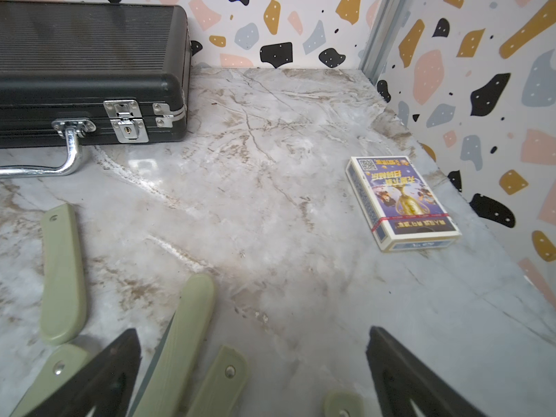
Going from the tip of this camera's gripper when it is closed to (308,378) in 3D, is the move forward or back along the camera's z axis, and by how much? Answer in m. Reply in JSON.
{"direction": "forward", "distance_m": 0.045}

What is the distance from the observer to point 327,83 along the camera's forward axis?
0.364m

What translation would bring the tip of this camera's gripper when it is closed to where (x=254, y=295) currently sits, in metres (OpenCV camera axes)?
(-0.008, 0.006, 0.068)

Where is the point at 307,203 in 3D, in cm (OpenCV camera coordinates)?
(2.6, -0.4, 22.0)

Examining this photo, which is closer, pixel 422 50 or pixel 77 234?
pixel 77 234

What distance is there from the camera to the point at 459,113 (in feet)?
0.992

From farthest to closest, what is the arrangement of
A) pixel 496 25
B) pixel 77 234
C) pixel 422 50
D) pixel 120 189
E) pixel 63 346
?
pixel 422 50 > pixel 496 25 > pixel 120 189 > pixel 77 234 > pixel 63 346

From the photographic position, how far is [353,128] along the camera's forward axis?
11.99 inches

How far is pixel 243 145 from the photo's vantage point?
254 millimetres

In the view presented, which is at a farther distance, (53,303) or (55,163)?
(55,163)

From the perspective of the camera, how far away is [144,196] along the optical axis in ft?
0.644

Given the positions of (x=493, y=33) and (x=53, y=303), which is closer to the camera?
(x=53, y=303)

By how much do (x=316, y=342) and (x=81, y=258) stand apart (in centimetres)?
17.3

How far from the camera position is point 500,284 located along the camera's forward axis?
0.201 meters

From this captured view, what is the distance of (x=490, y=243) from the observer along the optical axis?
0.226 m

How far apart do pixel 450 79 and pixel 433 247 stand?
224mm

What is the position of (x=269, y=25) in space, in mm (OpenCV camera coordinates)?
(-15, -265, 362)

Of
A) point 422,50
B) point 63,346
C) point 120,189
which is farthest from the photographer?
point 422,50

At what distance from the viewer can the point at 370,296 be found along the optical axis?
0.581 feet

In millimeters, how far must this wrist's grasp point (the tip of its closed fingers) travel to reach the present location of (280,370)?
60

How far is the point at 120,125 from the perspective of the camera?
20.3cm

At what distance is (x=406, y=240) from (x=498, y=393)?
95mm

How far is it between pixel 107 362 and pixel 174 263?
99 mm

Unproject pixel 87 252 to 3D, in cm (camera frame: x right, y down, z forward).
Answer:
(-14.1, 3.0, 16.0)

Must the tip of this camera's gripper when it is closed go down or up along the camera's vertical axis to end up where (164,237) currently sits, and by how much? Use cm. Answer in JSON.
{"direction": "up", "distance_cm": 2.9}

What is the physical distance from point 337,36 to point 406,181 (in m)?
0.291

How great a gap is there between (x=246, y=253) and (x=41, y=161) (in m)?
0.214
